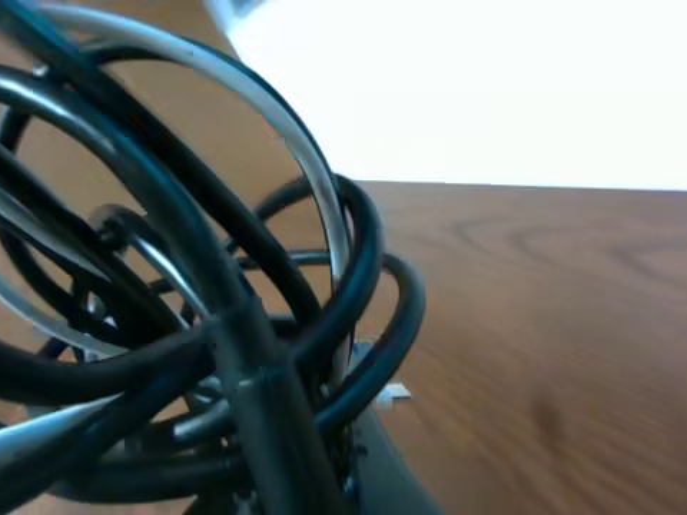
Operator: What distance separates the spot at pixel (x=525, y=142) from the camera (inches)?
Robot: Approx. 23.1 inches.
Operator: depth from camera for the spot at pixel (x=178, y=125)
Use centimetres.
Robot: Approx. 89.1 centimetres.
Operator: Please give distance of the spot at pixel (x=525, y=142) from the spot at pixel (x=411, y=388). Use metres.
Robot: Approx. 0.340 metres.
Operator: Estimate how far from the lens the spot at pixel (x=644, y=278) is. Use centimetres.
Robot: Approx. 42.3 centimetres.
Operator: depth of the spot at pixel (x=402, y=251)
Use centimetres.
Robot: Approx. 64.0 centimetres.
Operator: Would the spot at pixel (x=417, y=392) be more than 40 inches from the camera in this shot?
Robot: No.
